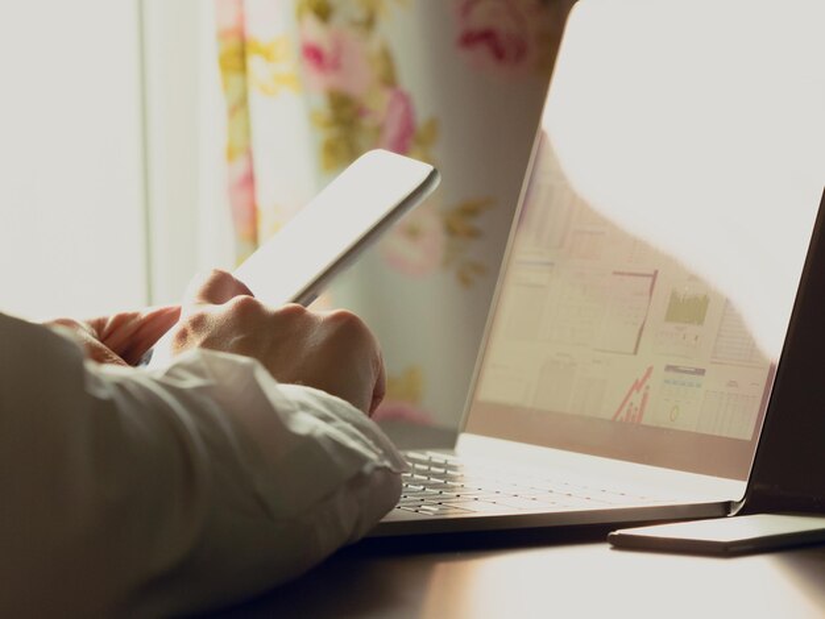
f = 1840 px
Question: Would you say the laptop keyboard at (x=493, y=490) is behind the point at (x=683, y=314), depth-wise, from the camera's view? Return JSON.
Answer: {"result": false}

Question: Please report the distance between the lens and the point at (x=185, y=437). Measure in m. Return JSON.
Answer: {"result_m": 0.714}

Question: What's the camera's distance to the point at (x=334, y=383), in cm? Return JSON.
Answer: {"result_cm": 85.8}

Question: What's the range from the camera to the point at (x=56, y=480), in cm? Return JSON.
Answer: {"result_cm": 69.3}

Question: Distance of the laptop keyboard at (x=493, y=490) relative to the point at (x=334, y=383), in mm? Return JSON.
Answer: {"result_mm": 168}

